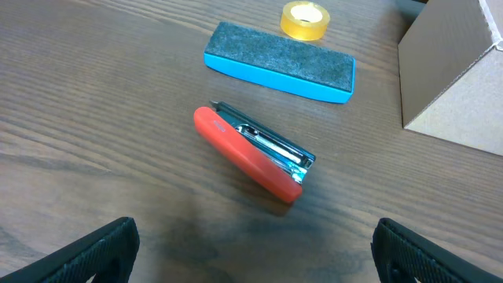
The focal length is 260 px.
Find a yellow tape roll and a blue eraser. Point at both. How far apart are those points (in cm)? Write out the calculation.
Yellow tape roll: at (306, 16), depth ≈ 30.2 cm
Blue eraser: at (292, 66), depth ≈ 23.9 cm
Difference in the image plane ≈ 8.2 cm
Depth difference = 30.2 - 23.9 = 6.3 cm
Total distance = √(difference in the image plane² + depth difference²) = √(8.2² + 6.3²) = 10.3 cm
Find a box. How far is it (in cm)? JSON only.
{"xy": [451, 43], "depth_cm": 20.7}
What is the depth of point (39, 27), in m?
0.268
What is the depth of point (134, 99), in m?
0.232
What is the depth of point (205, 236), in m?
0.179
